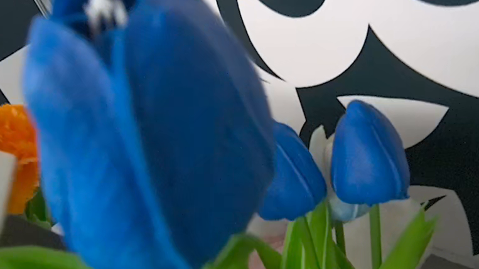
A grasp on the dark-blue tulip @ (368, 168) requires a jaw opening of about 0.030 metres.
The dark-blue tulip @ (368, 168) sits 0.178 metres from the camera.
